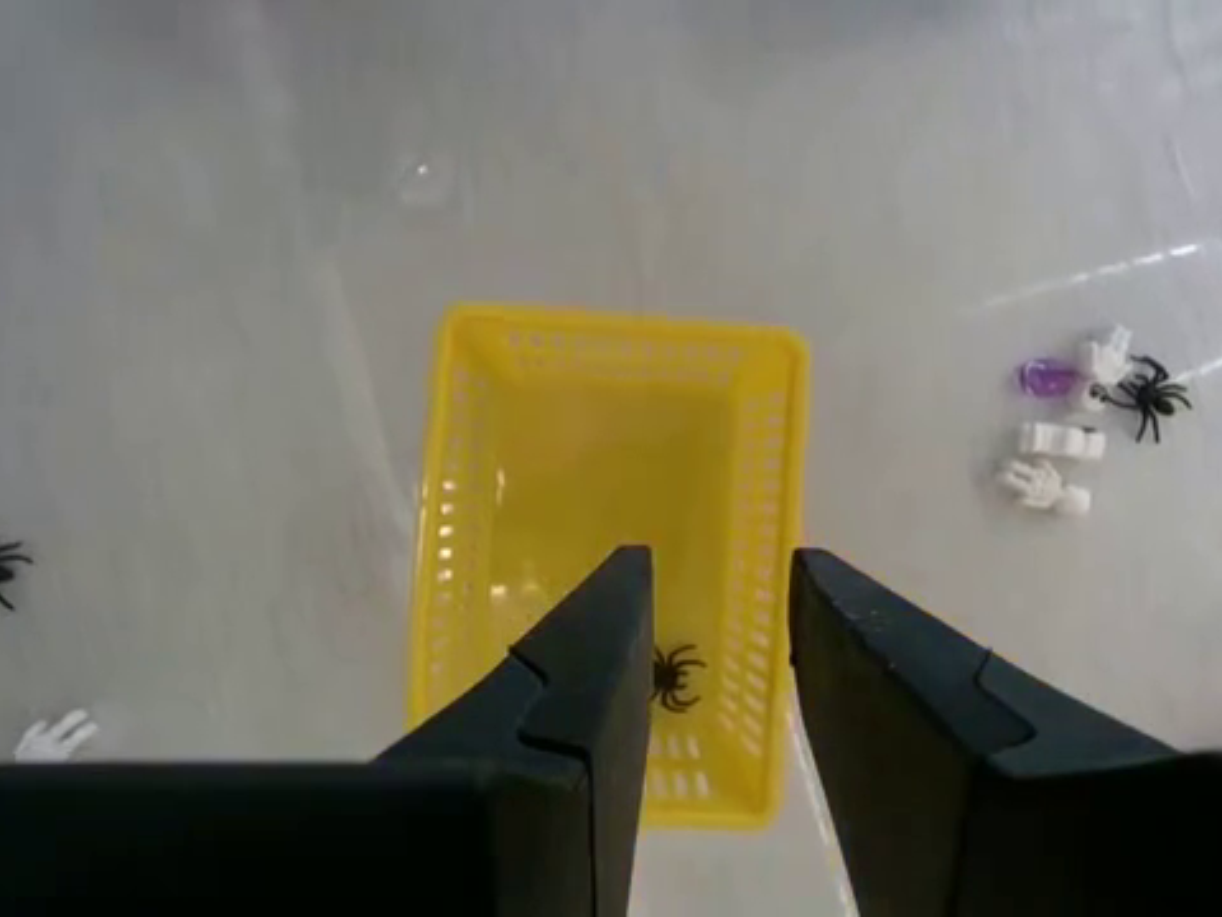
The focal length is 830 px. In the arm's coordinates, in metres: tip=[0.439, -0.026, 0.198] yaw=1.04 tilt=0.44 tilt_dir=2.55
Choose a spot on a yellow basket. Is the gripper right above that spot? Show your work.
Yellow basket: at (749, 510)
Going straight down, the gripper lands at: (677, 546)
Gap right in the image ≈ 0.024 m
Gap up in the image ≈ 0.012 m
Image right, in the arm's axes = (cos(yaw), sin(yaw)) = (cos(1.04), sin(1.04)) = (0.506, 0.862)
Image up, in the arm's axes = (-sin(yaw), cos(yaw)) = (-0.862, 0.506)
Move = gap right × image right + gap up × image up = 0.024 × (0.506, 0.862) + 0.012 × (-0.862, 0.506) = (0.002, 0.027) m
Goal = tip + move = (0.439, -0.026) + (0.002, 0.027) = (0.441, 0.001) m
Length of the move = √(0.002² + 0.027²) = 0.027 m
Lined up (within 0.02 m)? 0.027 ≥ 0.02, so no
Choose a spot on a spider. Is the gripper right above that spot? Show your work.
Spider: at (673, 676)
Going straight down, the gripper lands at: (677, 546)
Gap right in the image ≈ -0.001 m
Gap up in the image ≈ -0.047 m
Image right, in the arm's axes = (cos(yaw), sin(yaw)) = (cos(1.04), sin(1.04)) = (0.506, 0.862)
Image up, in the arm's axes = (-sin(yaw), cos(yaw)) = (-0.862, 0.506)
Move = gap right × image right + gap up × image up = -0.001 × (0.506, 0.862) + (-0.047) × (-0.862, 0.506) = (0.040, -0.025) m
Goal = tip + move = (0.439, -0.026) + (0.040, -0.025) = (0.479, -0.051) m
Length of the move = √(0.040² + (-0.025)²) = 0.047 m
Lined up (within 0.02 m)? 0.047 ≥ 0.02, so no
